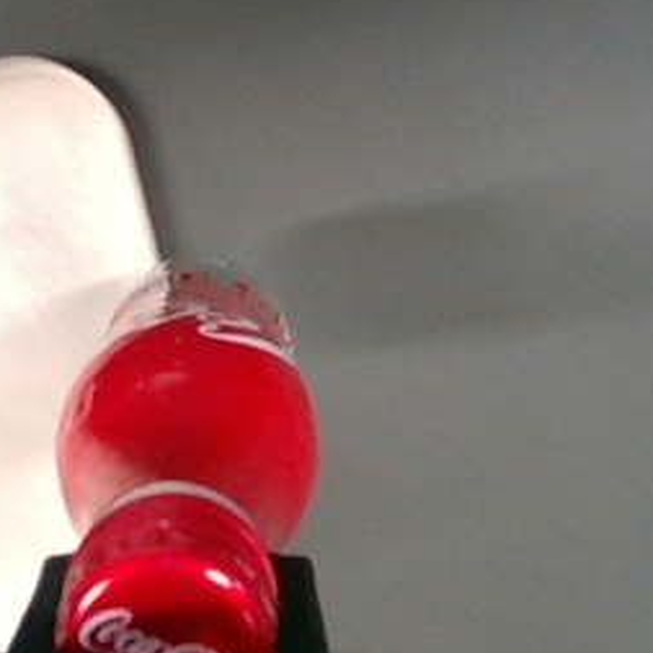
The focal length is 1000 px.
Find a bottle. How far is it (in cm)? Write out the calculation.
Position in the image: (184, 437)
Edges: (68, 503), (305, 503)
Span in the image = 305 − 68 = 237 px
Real span ≈ 4.3 cm
Depth = focal length × real span ÷ span in the image = 1000 × 4.3 ÷ 237 = 18.1 cm
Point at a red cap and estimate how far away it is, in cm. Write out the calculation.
Position in the image: (169, 620)
Edges: (63, 593), (276, 636)
Span in the image = √((276 − 63)² + (636 − 593)²) = 217 px
Real span ≈ 2.7 cm
Depth = focal length × real span ÷ span in the image = 1000 × 2.7 ÷ 217 = 12.4 cm
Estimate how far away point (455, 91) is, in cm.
35.4
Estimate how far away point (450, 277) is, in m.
0.37
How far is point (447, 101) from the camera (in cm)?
35.5
